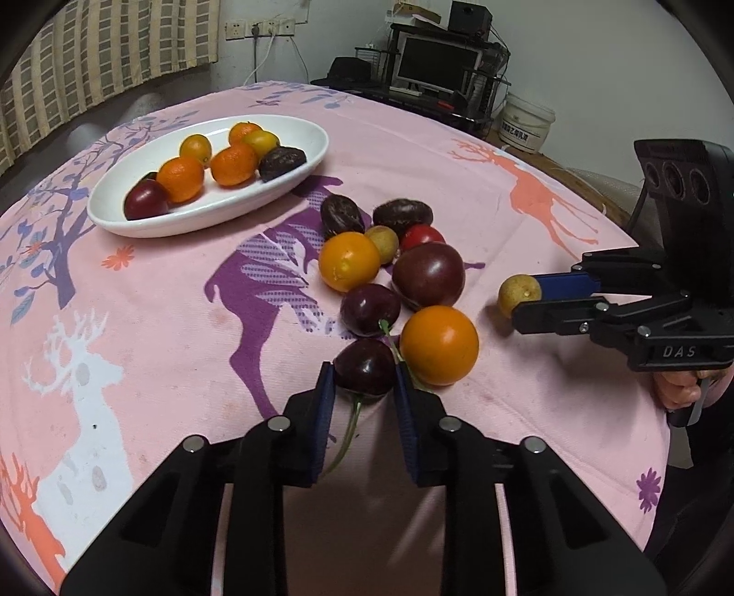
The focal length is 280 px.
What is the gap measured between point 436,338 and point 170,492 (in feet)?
0.36

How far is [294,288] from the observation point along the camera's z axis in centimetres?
16.5

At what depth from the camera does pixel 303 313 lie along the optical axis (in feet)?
0.51

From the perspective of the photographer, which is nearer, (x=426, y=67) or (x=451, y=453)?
(x=451, y=453)

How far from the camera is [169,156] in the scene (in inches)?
9.92

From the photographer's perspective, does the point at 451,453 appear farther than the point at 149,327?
No

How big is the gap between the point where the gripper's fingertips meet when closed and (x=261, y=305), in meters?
0.07

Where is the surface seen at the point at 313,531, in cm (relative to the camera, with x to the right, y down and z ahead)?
(-2.0, 9.3, 8.5)

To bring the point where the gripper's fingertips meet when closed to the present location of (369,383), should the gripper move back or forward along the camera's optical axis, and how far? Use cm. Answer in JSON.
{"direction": "back", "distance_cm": 2.3}

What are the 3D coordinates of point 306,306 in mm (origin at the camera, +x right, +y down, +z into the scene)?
(-32, 3, 158)

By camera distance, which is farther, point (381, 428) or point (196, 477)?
point (381, 428)

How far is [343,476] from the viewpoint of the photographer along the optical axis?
103 mm

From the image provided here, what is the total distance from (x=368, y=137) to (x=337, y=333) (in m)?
0.29

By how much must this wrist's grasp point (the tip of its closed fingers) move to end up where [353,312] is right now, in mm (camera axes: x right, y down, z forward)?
(-4, -30, 6)

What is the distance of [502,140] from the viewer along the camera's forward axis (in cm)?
106.7

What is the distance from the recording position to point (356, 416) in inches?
4.73

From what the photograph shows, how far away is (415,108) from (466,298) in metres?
1.05

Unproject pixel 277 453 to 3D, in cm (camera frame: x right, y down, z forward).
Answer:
(-2.3, 4.1, 6.6)

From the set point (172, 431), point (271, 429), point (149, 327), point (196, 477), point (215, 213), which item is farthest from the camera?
point (215, 213)

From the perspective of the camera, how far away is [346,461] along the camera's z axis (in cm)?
10.7

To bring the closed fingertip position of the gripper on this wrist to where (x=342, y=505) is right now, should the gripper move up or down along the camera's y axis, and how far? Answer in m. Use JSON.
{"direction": "down", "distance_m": 0.049}

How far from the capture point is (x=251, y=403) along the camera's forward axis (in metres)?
0.12

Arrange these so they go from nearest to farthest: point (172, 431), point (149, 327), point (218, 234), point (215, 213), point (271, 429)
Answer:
point (271, 429) < point (172, 431) < point (149, 327) < point (215, 213) < point (218, 234)

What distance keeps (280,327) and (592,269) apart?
194mm

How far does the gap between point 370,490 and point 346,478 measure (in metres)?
0.01

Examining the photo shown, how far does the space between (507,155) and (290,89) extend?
489 millimetres

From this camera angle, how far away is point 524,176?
12.71 inches
